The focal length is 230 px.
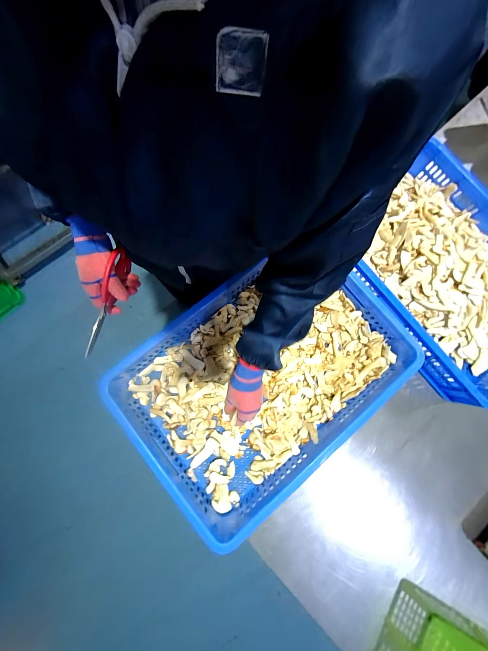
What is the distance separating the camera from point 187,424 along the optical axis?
1.752ft

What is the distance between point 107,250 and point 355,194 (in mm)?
360

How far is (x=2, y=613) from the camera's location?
1.349 meters

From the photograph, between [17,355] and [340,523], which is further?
[17,355]

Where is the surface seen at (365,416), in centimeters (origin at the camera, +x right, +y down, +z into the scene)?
(25.2, 18.7, 48.4)

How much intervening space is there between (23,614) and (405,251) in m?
2.730

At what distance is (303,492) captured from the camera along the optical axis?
54.7cm

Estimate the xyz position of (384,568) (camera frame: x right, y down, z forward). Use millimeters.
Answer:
(323, 559, 538)

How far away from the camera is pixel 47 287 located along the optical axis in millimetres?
1527

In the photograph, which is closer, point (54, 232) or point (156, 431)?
point (156, 431)

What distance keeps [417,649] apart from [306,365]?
644 mm

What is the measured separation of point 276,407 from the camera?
0.559m

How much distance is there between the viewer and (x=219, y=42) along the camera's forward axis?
11.7cm

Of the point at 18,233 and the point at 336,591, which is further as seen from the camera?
the point at 18,233

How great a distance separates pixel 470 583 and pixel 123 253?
3.333 feet

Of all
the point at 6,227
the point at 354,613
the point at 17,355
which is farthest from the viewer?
the point at 17,355

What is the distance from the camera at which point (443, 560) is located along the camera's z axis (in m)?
0.532

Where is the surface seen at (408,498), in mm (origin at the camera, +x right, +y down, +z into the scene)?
(397, 415, 563)

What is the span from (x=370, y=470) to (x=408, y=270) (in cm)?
50.1

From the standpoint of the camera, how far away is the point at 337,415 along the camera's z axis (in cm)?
54.9

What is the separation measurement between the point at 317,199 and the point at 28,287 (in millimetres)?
1847

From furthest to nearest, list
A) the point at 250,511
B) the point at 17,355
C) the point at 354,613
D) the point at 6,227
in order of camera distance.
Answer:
the point at 17,355 → the point at 6,227 → the point at 354,613 → the point at 250,511

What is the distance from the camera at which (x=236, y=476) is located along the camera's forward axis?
0.547 meters
